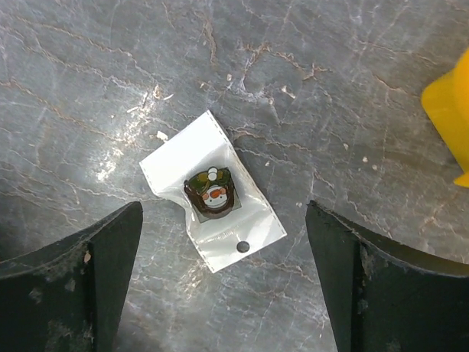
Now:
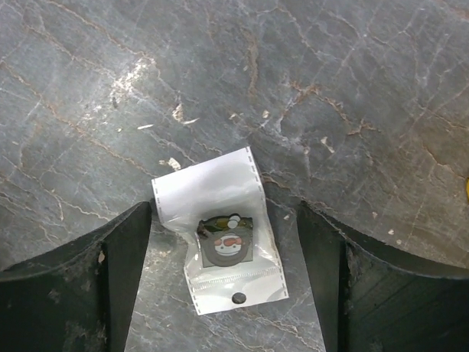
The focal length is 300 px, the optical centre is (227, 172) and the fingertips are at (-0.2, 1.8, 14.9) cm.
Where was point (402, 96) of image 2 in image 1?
[342, 36]
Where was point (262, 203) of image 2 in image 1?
[233, 153]
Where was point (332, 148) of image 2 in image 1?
[293, 94]
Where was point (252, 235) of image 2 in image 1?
[232, 182]
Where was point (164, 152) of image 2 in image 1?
[152, 127]
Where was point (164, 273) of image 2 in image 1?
[172, 236]
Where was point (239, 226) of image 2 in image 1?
[219, 177]
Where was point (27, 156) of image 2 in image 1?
[43, 154]
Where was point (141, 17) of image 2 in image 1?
[114, 21]
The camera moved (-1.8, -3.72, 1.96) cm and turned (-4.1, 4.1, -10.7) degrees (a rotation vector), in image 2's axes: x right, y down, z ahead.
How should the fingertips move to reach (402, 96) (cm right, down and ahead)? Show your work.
In image 1: (342, 36)
Lens distortion: small
Corrected for the turn = (342, 36) rotated by (4.1, -4.1, 10.7) degrees = (346, 36)
Parallax in y = 36 - 96 = -60 px
Pixels from centre = 36 - 172 = -136 px
Depth = (focal length * move down - pixels from centre * move ahead) / parallax = (300 * (-3.72) - (-136) * 1.96) / (-60) = (-1116 - (-266.56)) / (-60) = -849.44 / (-60) = 14.2 cm
Right of the camera: about 8.4 cm
Down from the camera: about -3.7 cm
From the fingertips = (right, down, depth) - fingertips = (8.4, -3.7, 14.2) - (-0.2, 1.8, 14.9) = (8.6, -5.5, -0.7) cm
Would closing now pinch that exact spot? no
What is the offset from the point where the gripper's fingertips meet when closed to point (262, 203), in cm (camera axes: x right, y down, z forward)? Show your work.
In image 1: (233, 153)
Lens distortion: small
Corrected for the turn = (233, 153) rotated by (4.1, -4.1, 10.7) degrees = (217, 131)
Parallax in y = 131 - 203 = -72 px
Pixels from centre = 131 - 172 = -41 px
Depth = (focal length * move down - pixels from centre * move ahead) / parallax = (300 * (-3.72) - (-41) * 1.96) / (-72) = (-1116 - (-80.36)) / (-72) = -1035.64 / (-72) = 14.4 cm
Right of the camera = (x - centre x) * depth / focal length = (262 - 227) * 14.4 / 300 = 1.7 cm
Down from the camera = (y - centre y) * depth / focal length = (203 - 172) * 14.4 / 300 = 1.5 cm
From the fingertips = (right, down, depth) - fingertips = (1.7, 1.5, 14.4) - (-0.2, 1.8, 14.9) = (1.9, -0.3, -0.5) cm
Would closing now pinch that exact spot? yes
